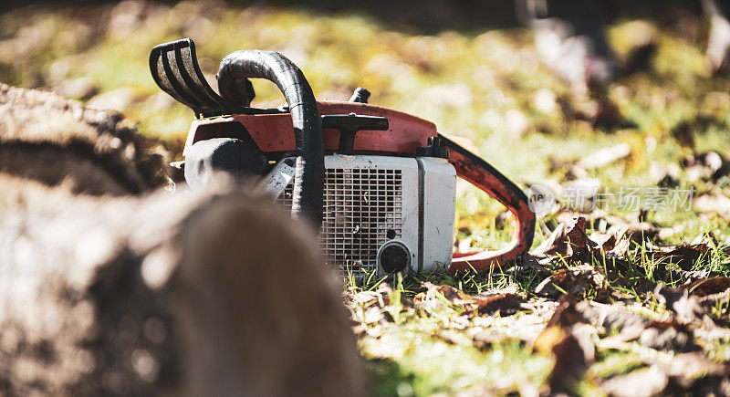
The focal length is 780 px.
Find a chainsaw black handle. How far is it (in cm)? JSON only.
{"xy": [299, 119], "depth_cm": 76.8}
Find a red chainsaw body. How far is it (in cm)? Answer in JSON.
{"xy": [386, 142], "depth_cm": 86.6}
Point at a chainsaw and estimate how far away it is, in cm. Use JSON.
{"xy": [336, 164], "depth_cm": 83.3}
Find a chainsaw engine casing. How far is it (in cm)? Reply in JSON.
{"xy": [386, 213], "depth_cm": 85.2}
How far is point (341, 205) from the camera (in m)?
0.839
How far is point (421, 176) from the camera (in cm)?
86.0
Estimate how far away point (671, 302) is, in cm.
76.1
